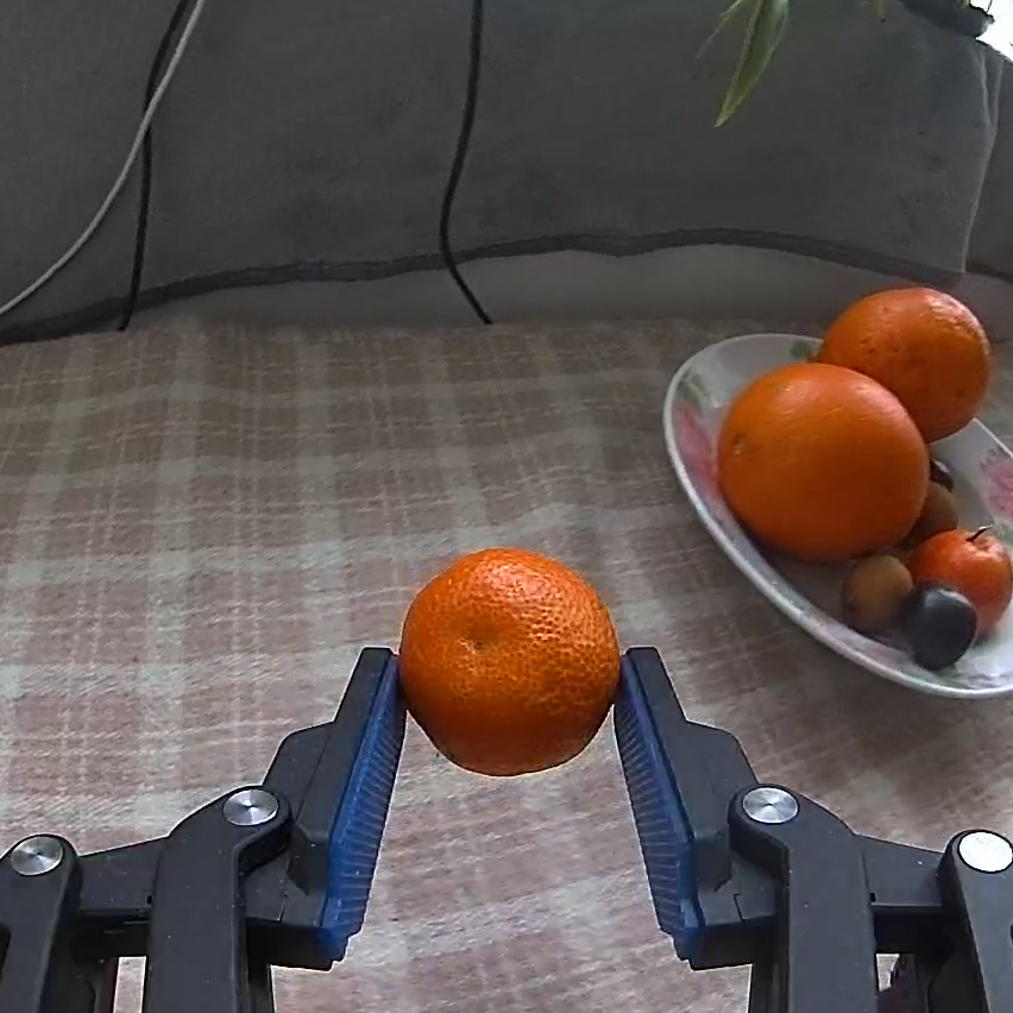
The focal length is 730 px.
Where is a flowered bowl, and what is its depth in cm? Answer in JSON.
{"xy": [996, 497], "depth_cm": 26.4}
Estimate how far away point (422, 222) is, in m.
0.30
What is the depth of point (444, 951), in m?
0.14
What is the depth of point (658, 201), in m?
0.33
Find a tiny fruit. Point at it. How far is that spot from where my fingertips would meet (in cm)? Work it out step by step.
Where the fingertips would meet: at (507, 670), depth ~ 13.1 cm
Tiny fruit: at (508, 642), depth ~ 10.7 cm
Forward = object depth - fingertip depth = 10.7 - 13.1 = -2.4 cm
Right of the fingertips ~ 0.0 cm
Down from the fingertips ~ -1.1 cm
Straight-line distance = sqrt(forward**2 + right**2 + down**2) = sqrt((-2.4)**2 + 0.0**2 + (-1.1)**2) = 2.6 cm
